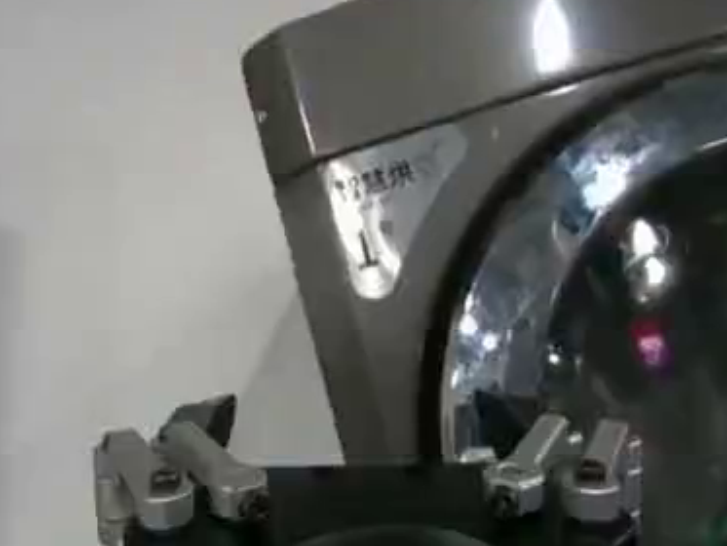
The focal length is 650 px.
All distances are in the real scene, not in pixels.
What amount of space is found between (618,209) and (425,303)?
0.174 meters

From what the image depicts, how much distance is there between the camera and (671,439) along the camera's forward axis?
0.546 metres

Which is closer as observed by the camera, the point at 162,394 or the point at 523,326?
the point at 523,326

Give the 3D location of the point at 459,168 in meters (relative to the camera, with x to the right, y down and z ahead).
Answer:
(0.078, -0.086, 0.534)

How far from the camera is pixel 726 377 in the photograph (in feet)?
1.824

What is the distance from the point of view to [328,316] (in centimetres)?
53.5

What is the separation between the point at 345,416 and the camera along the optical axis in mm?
528

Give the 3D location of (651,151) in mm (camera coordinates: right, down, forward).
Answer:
(231, -98, 525)

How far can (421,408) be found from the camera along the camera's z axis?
51.2 cm

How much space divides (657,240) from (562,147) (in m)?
0.113

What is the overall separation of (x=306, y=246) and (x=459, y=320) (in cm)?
14.1

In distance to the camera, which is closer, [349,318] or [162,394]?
[349,318]

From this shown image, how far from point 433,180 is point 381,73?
10.5 cm

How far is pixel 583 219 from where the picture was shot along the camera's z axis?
1.723 feet

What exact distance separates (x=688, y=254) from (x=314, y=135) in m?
0.331

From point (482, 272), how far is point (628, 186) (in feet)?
0.452

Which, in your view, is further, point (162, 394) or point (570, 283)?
point (162, 394)

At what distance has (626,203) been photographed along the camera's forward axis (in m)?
0.529

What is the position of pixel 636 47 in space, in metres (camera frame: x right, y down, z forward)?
(0.227, -0.188, 0.542)

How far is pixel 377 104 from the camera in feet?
1.789

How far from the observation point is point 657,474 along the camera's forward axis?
540mm
